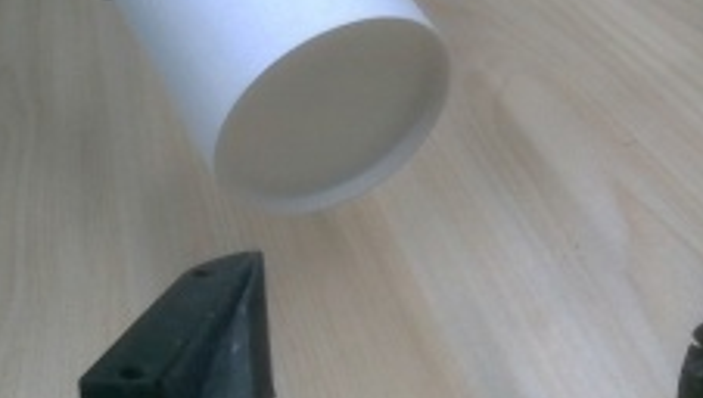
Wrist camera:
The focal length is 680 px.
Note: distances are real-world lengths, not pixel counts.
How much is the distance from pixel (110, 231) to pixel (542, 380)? Looks like 14.8 cm.
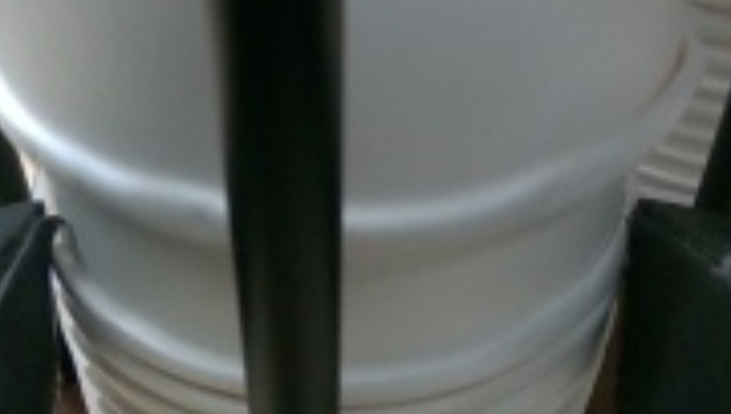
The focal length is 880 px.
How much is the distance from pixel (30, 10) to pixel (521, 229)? Looks like 4.1 cm.
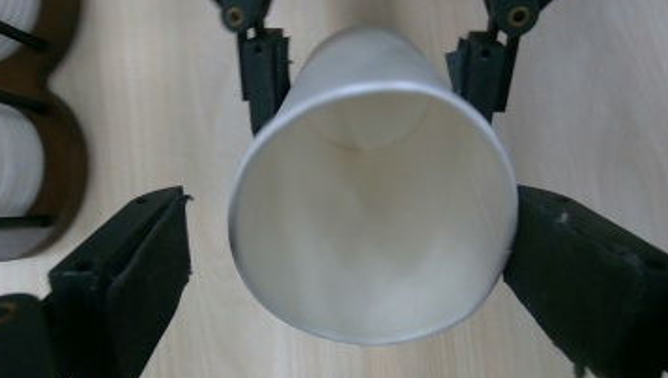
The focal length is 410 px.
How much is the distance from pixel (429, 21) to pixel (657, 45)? Looks like 10.1 cm.
